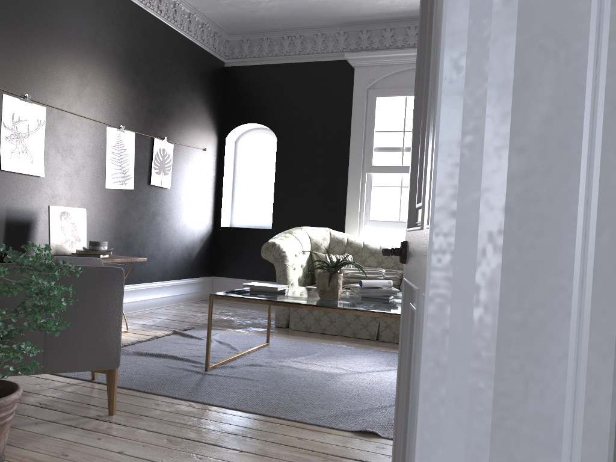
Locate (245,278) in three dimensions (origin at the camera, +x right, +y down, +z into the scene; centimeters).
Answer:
(-91, 54, 781)

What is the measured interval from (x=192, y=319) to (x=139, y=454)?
3655 mm

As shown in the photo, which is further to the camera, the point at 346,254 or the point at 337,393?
the point at 346,254

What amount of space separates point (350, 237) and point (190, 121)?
2.69 metres

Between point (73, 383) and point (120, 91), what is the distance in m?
3.60

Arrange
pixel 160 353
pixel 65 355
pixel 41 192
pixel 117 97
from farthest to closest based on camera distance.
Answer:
pixel 117 97 > pixel 41 192 > pixel 160 353 > pixel 65 355

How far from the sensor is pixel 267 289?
4.16m

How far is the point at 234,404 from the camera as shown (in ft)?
10.3

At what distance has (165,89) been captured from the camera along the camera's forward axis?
6625mm

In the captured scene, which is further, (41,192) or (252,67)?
(252,67)

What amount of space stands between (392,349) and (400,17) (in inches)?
171

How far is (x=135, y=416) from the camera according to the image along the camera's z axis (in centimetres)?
286

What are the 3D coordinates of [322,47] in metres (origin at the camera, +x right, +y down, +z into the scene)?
(0.20, -2.68, 7.38)

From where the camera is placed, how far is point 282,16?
7086 mm

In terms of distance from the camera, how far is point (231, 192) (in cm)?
821

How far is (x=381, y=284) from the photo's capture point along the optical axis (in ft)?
13.7

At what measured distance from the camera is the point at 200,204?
24.8 feet

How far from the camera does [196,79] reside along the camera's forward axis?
7265 mm

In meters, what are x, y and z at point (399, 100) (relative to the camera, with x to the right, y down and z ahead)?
(1.19, -1.85, 6.98)

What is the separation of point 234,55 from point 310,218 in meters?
2.68

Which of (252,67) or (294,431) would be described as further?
(252,67)

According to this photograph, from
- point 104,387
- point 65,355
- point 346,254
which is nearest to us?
point 65,355

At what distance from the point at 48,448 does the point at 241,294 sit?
1.73 m
